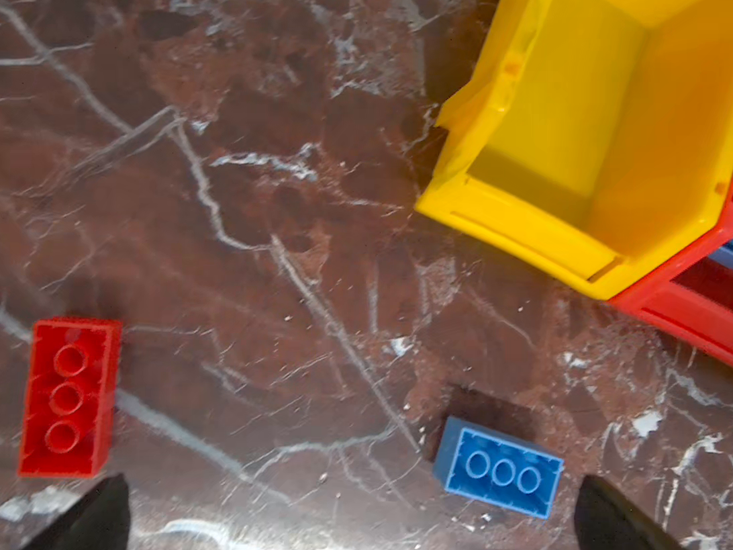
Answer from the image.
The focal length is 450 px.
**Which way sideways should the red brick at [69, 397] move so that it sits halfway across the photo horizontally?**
right

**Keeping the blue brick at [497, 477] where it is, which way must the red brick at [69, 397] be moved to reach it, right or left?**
right

